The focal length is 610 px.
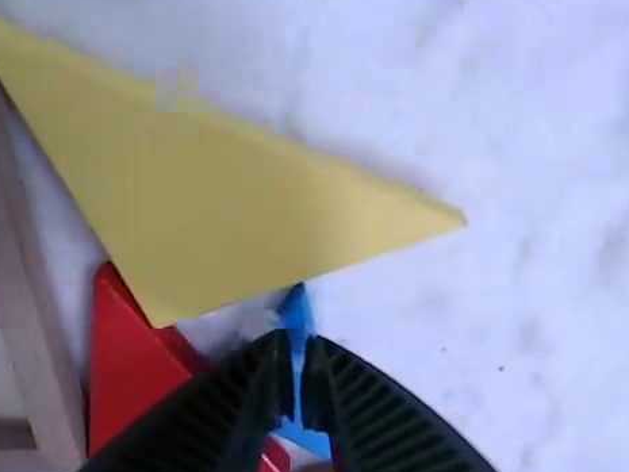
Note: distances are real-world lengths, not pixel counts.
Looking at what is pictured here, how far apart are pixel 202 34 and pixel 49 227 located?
5.3cm

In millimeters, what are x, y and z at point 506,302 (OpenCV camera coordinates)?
(43, 15, 135)

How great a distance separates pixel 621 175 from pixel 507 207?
0.023m

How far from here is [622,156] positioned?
0.121 meters

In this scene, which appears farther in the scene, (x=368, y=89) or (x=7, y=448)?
(x=7, y=448)

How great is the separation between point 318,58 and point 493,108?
0.035 metres

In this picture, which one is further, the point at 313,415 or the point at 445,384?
the point at 445,384

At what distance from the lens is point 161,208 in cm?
11.9

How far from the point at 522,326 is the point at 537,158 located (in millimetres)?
39

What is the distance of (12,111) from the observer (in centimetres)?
12.2

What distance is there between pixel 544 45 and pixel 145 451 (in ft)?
0.324

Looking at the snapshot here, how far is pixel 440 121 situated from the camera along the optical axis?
120mm

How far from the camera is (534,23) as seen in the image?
113 millimetres

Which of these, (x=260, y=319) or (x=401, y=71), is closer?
(x=401, y=71)

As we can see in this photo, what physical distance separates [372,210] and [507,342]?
4.9 cm

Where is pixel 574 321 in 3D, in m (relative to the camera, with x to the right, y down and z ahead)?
(0.058, 0.019, 0.136)

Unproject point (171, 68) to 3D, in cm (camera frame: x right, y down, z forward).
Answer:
(-2.7, -3.2, 11.8)

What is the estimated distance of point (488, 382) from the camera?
0.143m

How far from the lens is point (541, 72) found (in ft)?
0.380

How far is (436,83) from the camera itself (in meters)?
0.117

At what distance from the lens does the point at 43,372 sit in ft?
0.451
